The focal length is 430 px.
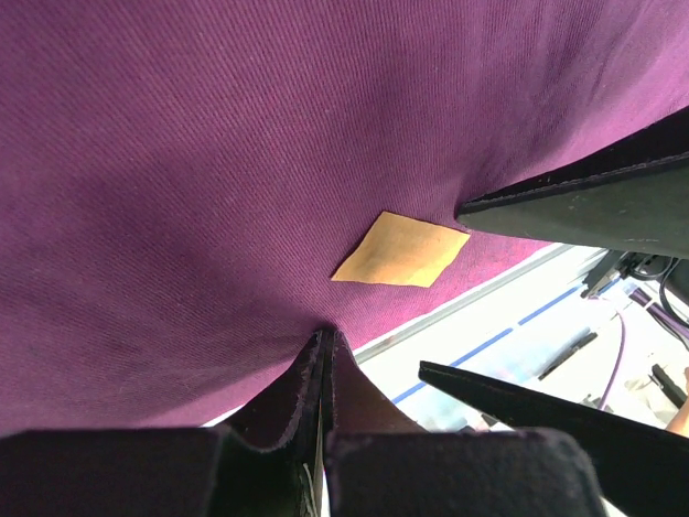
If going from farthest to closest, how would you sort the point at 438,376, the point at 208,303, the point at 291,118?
1. the point at 438,376
2. the point at 208,303
3. the point at 291,118

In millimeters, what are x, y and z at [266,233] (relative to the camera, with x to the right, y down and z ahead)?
(-16, -5, 88)

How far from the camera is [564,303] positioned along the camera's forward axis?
1.252ft

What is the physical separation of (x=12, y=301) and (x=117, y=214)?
0.072 feet

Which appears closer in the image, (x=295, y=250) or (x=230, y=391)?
(x=295, y=250)

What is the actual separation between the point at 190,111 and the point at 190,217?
0.065ft

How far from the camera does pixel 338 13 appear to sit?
0.063 meters

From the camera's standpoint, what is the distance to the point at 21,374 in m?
0.079

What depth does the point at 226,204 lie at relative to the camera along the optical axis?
0.077 m

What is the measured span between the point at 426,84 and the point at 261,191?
38 millimetres

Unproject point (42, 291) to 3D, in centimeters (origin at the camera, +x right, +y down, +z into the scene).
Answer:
(-4.8, 0.5, 6.9)

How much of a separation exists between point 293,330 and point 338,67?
3.07 inches

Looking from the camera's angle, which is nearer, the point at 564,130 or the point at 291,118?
the point at 291,118

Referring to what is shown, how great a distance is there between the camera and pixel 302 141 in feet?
0.249

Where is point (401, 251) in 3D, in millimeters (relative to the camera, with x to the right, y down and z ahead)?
(17, -2, 127)

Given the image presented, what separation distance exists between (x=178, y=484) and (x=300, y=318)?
9.1 cm

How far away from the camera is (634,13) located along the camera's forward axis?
0.106 meters

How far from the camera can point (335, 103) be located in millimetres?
74

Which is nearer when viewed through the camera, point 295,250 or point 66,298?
point 66,298

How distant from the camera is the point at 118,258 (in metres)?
0.072

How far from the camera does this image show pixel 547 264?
26.8 cm

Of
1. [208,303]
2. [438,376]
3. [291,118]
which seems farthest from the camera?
[438,376]

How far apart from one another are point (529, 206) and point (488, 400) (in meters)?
0.051
